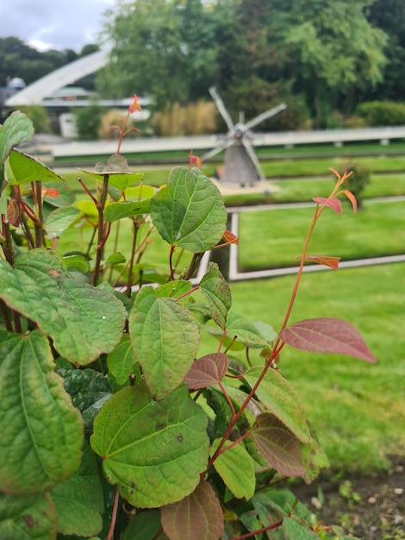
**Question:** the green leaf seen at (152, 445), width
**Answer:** It's about 7.5 centimeters across.

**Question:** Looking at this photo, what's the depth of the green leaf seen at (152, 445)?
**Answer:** The green leaf seen at (152, 445) sits about 47.0 centimeters away.

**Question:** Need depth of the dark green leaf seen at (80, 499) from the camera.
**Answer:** Maybe 46.7 centimeters.

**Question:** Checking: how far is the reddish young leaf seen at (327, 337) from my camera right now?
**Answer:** Around 46.7 centimeters.

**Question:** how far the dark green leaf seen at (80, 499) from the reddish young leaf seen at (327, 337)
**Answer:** It's about 19.1 centimeters.

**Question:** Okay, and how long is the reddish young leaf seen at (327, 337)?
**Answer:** It's about 5.7 centimeters long.

